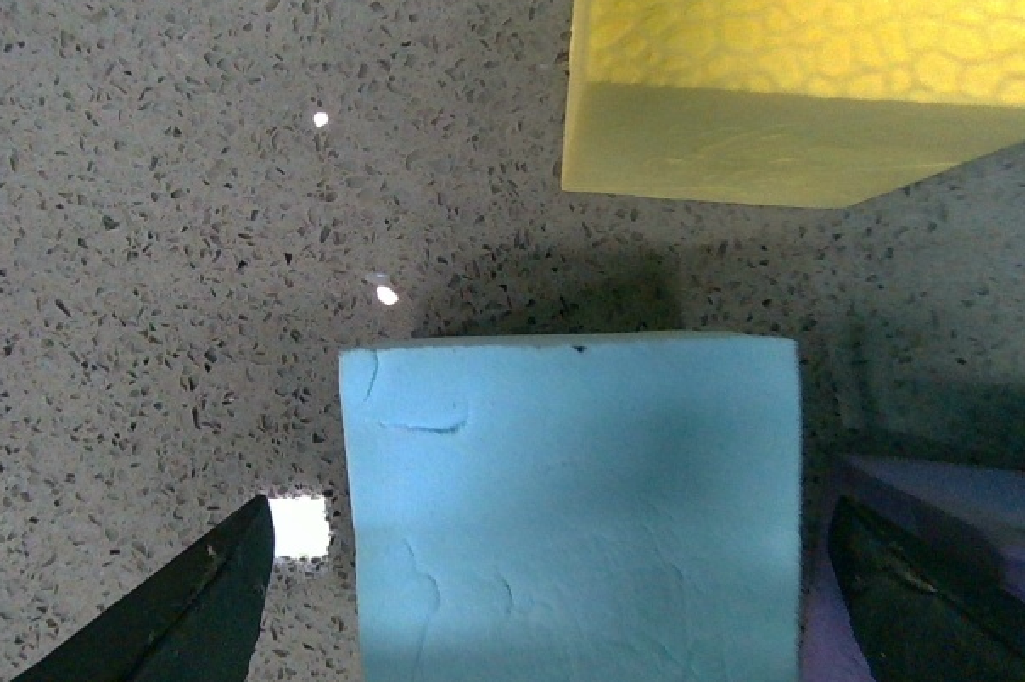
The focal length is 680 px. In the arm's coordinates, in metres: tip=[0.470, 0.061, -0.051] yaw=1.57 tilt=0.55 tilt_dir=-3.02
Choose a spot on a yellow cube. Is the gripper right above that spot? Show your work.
Yellow cube: at (750, 75)
Going straight down, the gripper lands at: (535, 514)
Offset right in the image ≈ 0.021 m
Offset up in the image ≈ 0.051 m
Image right, in the arm's axes = (cos(yaw), sin(yaw)) = (cos(1.57), sin(1.57)) = (0.001, 1.000)
Image up, in the arm's axes = (-sin(yaw), cos(yaw)) = (-1.000, 0.001)
Move = offset right × image right + offset up × image up = 0.021 × (0.001, 1.000) + 0.051 × (-1.000, 0.001) = (-0.051, 0.021) m
Goal = tip + move = (0.470, 0.061) + (-0.051, 0.021) = (0.419, 0.082) m
Length of the move = √((-0.051)² + 0.021²) = 0.055 m
Lined up (within 0.02 m)? 0.055 ≥ 0.02, so no
